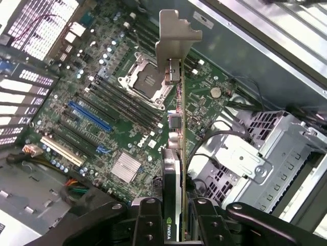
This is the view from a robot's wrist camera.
> Which has the larger depth value, the gpu at x=171, y=173 or the motherboard at x=128, y=113? Format: JSON
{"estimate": "motherboard"}
> The metal drive cage at x=246, y=159: more than 60 centimetres from the lens or not? Format: JSON
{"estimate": false}
> quick q: the bracket at x=176, y=35 under 6 centimetres from the cam? Format: JSON
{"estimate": false}
